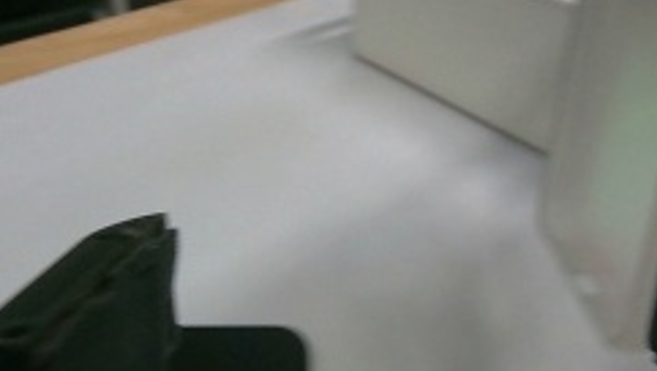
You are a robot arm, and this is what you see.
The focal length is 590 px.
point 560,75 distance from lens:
13 inches
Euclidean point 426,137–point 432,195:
2 inches
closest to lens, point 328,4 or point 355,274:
point 355,274
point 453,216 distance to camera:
12 inches
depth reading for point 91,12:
78 inches
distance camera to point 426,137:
15 inches
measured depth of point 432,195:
13 inches
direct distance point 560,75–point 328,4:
10 inches
